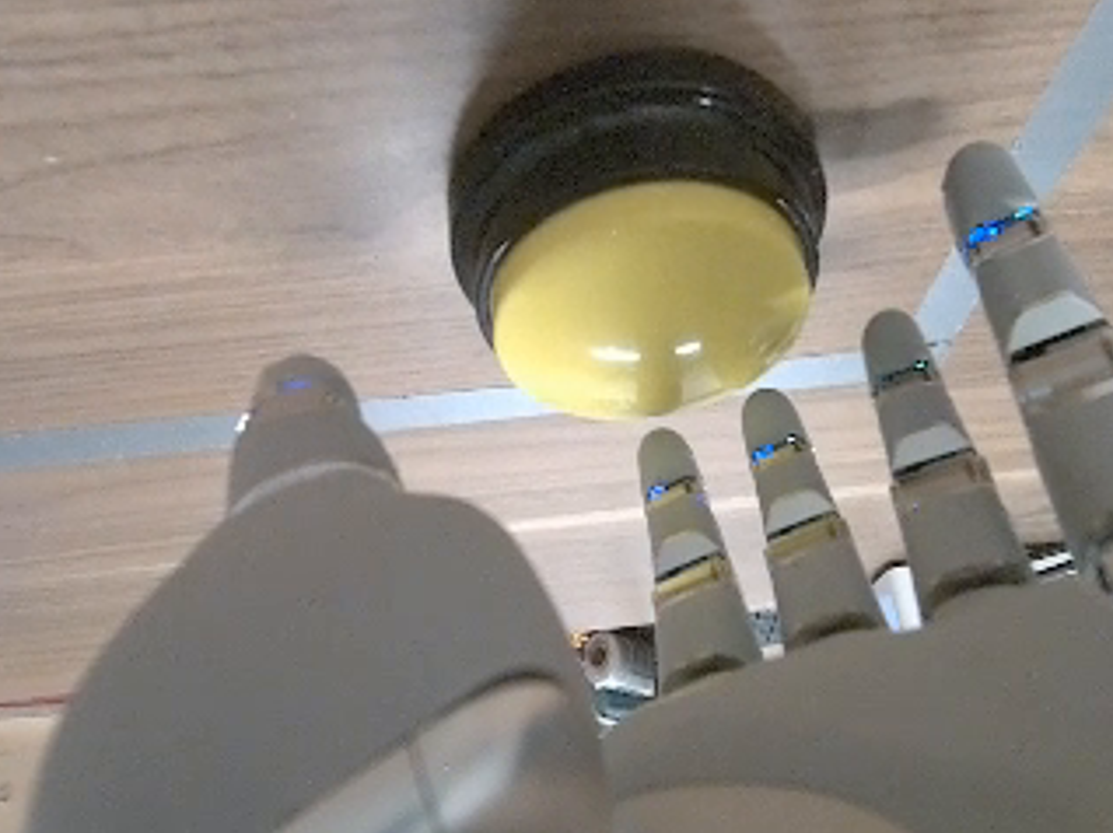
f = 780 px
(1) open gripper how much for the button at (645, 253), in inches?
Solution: Probably around 3.1 inches.
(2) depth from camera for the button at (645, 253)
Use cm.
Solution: Estimated at 14.9 centimetres.
